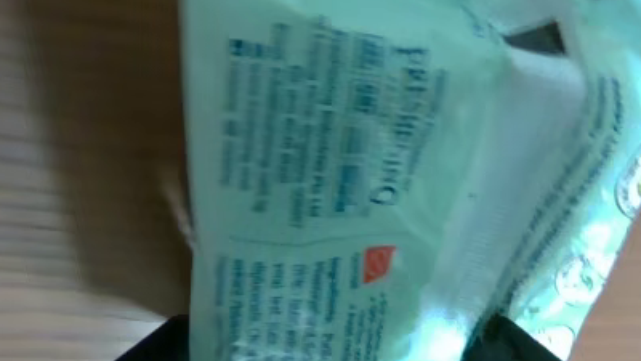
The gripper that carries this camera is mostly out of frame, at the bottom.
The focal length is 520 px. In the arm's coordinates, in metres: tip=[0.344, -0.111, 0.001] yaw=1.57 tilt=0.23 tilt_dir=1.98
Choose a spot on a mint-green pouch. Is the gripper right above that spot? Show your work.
Mint-green pouch: pixel (364, 111)
Going straight down, the gripper lands at: (330, 345)
Error right in the picture: about 0.005 m
Error up in the picture: about 0.043 m
Picture right, in the arm's axes = (cos(yaw), sin(yaw)) = (cos(1.57), sin(1.57)) = (0.001, 1.000)
Picture up, in the arm's axes = (-sin(yaw), cos(yaw)) = (-1.000, 0.001)
Move = error right * picture right + error up * picture up = 0.005 * (0.001, 1.000) + 0.043 * (-1.000, 0.001) = (-0.043, 0.005) m
Target = tip + move = (0.344, -0.111) + (-0.043, 0.005) = (0.301, -0.106) m
Length of the move = sqrt((-0.043)^2 + 0.005^2) = 0.043 m
Lined up (within 0.02 m)? 0.043 >= 0.02, so no
